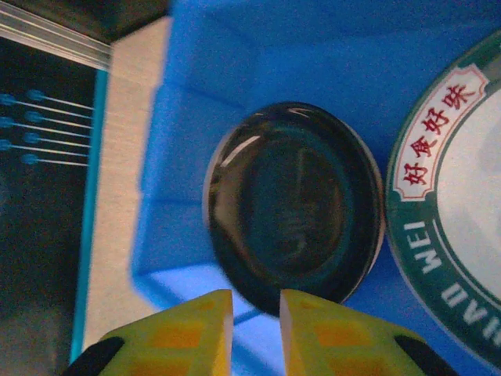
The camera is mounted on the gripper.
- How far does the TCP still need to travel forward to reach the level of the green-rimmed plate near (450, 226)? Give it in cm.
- 7.3 cm.
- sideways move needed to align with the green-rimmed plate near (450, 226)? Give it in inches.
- Right by 4.2 in.
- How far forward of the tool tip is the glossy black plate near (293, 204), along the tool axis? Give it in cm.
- 12.3 cm.
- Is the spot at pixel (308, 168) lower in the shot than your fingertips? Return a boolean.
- False.
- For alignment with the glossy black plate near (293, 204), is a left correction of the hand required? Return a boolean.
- False
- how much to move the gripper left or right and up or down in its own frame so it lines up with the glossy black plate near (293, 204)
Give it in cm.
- Right by 2.7 cm; down by 3.2 cm.
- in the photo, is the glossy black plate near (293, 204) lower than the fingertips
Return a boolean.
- False.
